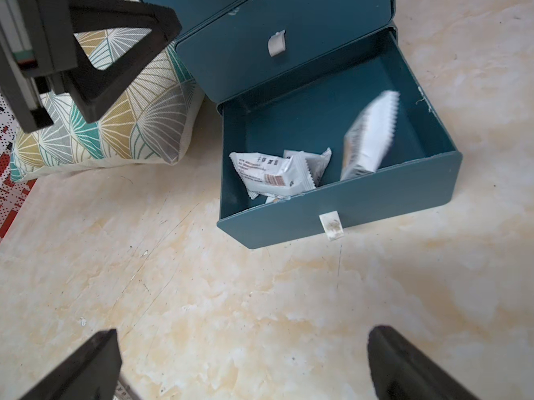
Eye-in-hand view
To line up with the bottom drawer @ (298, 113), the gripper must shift right.
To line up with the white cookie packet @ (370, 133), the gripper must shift right.
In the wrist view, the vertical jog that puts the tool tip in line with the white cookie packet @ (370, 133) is four centimetres up.
